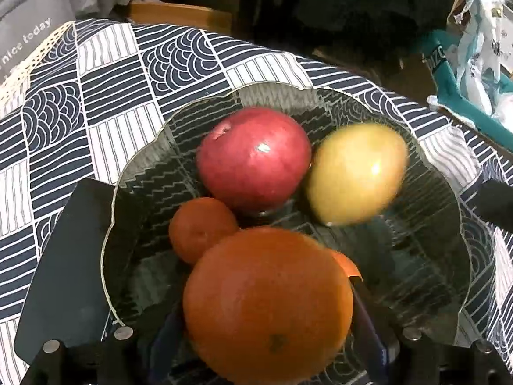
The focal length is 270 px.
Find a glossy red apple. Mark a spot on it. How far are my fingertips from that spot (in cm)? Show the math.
Where the fingertips would meet: at (266, 278), depth ~ 13.1 cm
Glossy red apple: at (254, 159), depth ~ 14.8 cm
Forward = object depth - fingertip depth = 14.8 - 13.1 = 1.7 cm
Right of the fingertips ~ -0.7 cm
Down from the fingertips ~ -6.2 cm
Distance = sqrt(forward**2 + right**2 + down**2) = sqrt(1.7**2 + (-0.7)**2 + (-6.2)**2) = 6.5 cm
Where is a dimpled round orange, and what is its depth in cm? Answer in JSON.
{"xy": [267, 308], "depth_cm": 7.5}
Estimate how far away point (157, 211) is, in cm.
18.9
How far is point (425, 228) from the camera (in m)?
0.199
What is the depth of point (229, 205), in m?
0.170
